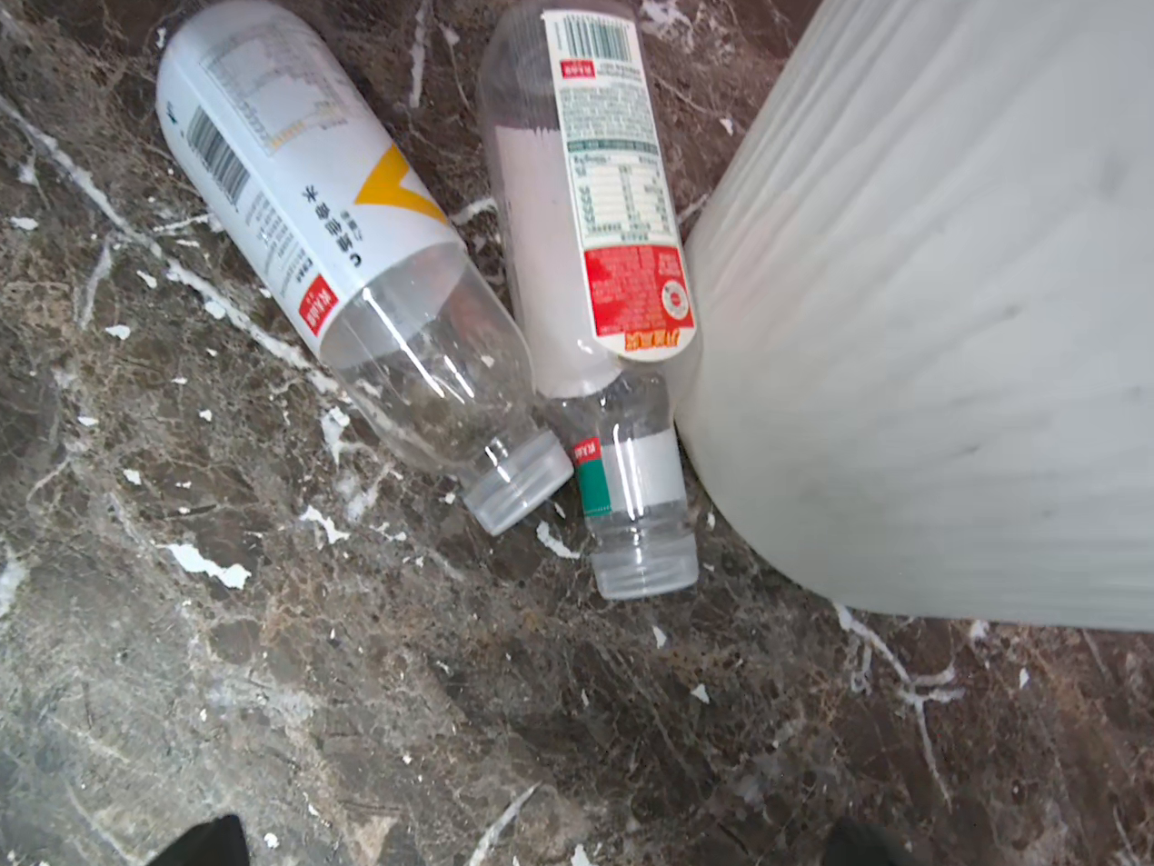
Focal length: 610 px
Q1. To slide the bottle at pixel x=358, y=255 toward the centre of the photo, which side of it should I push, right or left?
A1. Left.

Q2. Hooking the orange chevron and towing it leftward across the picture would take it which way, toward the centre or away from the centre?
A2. Away from the centre.

